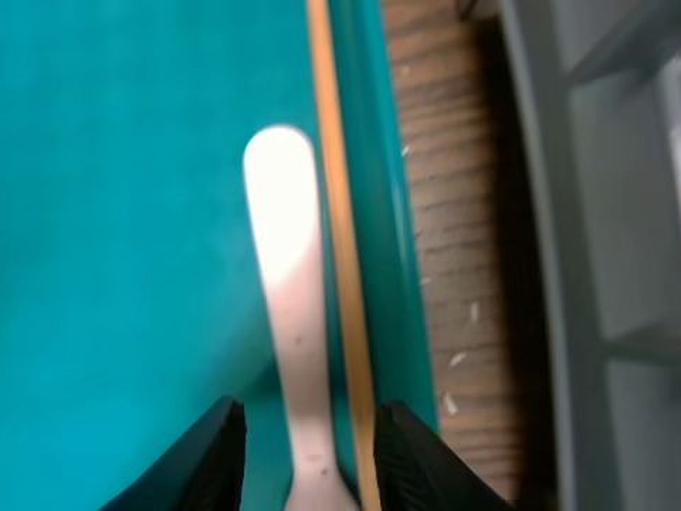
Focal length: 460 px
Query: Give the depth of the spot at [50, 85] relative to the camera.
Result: Its depth is about 159 millimeters.
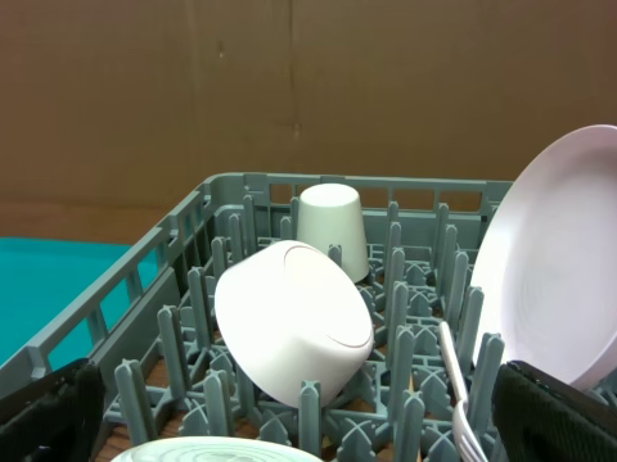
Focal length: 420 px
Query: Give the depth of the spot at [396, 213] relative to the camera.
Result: Its depth is about 475 millimeters.
